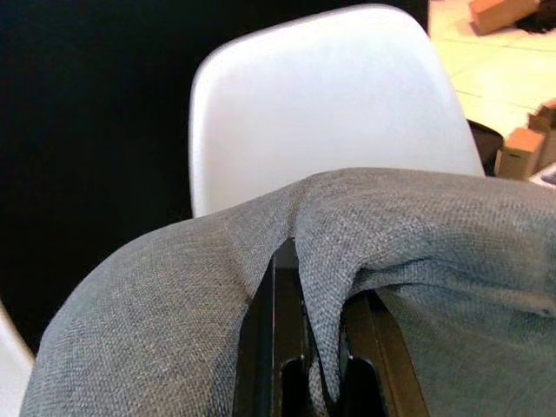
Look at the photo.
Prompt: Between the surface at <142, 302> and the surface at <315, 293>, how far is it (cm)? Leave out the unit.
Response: 5.5

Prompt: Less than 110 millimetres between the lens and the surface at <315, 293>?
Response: Yes.

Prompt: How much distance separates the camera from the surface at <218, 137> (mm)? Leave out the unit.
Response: 377

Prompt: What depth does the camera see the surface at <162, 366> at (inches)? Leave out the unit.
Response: 3.3

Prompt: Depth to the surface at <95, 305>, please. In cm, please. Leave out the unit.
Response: 10.5

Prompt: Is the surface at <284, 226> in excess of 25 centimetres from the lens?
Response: No.

